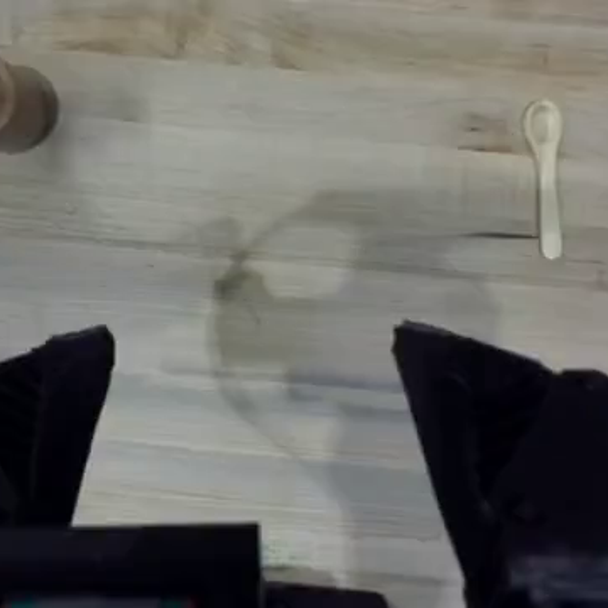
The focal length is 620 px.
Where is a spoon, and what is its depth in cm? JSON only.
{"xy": [542, 124], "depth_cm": 43.7}
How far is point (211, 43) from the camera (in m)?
0.437
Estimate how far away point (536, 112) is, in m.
0.437
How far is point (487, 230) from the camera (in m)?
0.445
